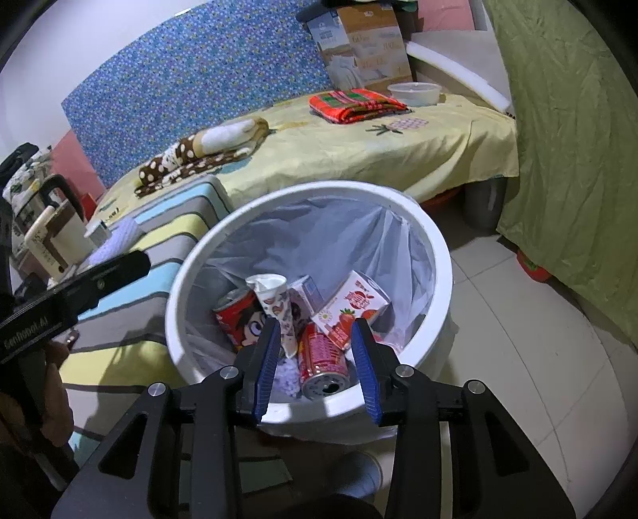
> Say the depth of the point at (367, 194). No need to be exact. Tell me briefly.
The point at (367, 194) is at a depth of 24 centimetres.
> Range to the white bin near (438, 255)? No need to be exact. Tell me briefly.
The white bin near (438, 255) appears at a camera distance of 16 centimetres.
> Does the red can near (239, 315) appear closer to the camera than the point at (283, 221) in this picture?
Yes
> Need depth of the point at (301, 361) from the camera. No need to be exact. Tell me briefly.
In camera coordinates, the point at (301, 361) has a depth of 24 centimetres.
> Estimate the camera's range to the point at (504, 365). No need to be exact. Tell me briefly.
Seen from the camera, the point at (504, 365) lies at a depth of 48 centimetres.
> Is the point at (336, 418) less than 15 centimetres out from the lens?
Yes
